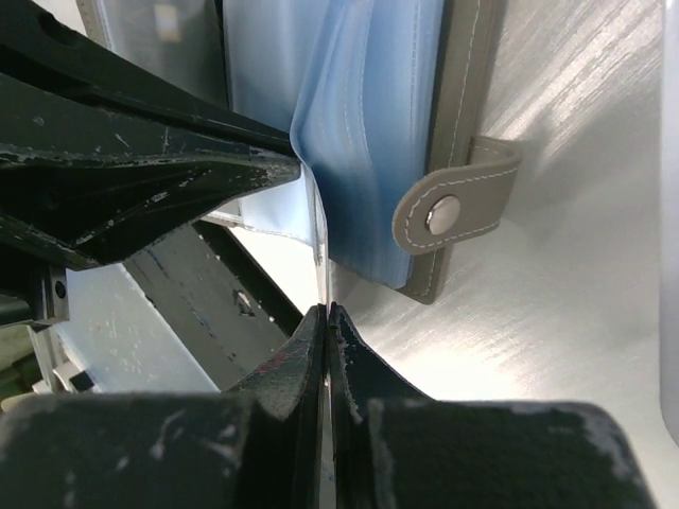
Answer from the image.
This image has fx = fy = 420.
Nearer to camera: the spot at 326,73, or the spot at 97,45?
spot at 97,45
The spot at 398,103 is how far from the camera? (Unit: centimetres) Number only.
11.9
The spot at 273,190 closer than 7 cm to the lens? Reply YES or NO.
NO
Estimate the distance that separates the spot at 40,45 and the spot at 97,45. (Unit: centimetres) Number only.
1.5
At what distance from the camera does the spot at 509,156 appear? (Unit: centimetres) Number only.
11.2
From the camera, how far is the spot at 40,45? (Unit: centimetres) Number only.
9.5
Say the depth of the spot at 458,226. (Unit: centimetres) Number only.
11.0
